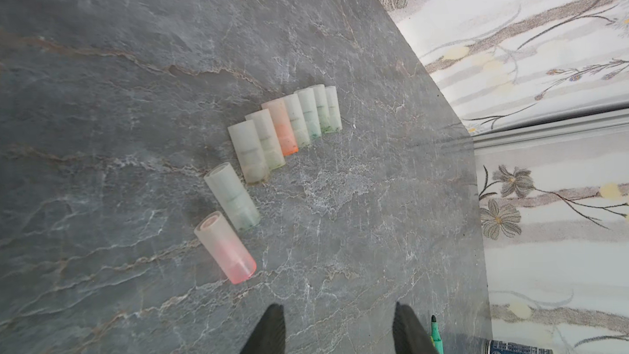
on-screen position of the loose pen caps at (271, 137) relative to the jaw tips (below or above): above
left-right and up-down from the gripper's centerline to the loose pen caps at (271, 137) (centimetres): 4 left, 1 up
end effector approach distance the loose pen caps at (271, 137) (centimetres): 11
